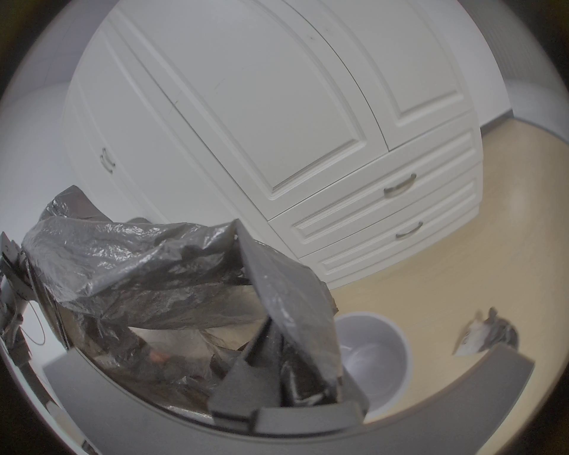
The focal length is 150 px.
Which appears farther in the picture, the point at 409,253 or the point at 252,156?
the point at 409,253

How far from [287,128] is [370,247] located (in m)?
0.459

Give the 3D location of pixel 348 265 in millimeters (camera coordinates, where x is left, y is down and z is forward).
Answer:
(-245, 145, 554)

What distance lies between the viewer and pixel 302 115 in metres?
0.310

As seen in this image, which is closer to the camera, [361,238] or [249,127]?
[249,127]

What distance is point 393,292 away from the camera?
475 mm

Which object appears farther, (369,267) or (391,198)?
(369,267)

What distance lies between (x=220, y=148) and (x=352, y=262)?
578 mm

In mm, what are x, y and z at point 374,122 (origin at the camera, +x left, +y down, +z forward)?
(-221, -257, 298)

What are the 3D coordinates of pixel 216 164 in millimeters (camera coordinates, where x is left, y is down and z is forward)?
(187, -174, 386)

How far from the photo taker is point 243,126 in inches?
12.97

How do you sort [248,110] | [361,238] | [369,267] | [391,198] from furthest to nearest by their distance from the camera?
1. [369,267]
2. [361,238]
3. [391,198]
4. [248,110]

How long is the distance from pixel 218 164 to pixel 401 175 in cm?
50.9

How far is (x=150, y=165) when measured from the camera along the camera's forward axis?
388mm

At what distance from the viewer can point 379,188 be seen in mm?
384

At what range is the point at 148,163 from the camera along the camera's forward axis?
383mm

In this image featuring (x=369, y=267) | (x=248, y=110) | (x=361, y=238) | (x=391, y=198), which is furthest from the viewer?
(x=369, y=267)

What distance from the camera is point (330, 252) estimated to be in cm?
52.4

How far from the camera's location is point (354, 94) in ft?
0.879

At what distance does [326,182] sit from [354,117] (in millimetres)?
180

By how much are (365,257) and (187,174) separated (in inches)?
26.25

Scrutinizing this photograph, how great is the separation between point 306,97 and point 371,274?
0.665m

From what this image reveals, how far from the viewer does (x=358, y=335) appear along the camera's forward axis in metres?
0.340
